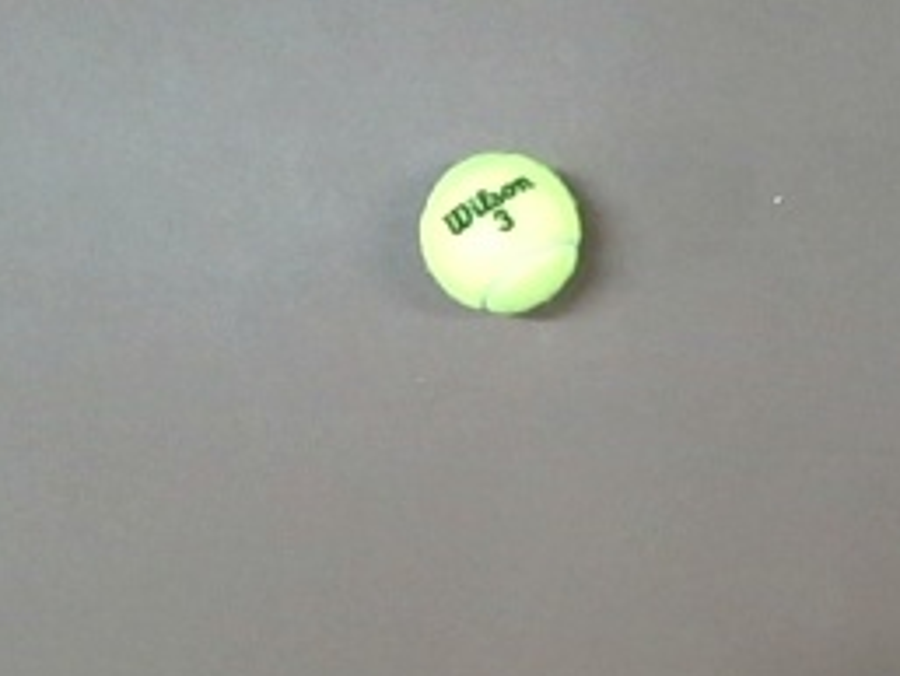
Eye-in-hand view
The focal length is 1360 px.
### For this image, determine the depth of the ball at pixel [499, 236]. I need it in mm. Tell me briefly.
I'd estimate 564 mm.

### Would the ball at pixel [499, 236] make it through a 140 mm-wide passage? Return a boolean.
True

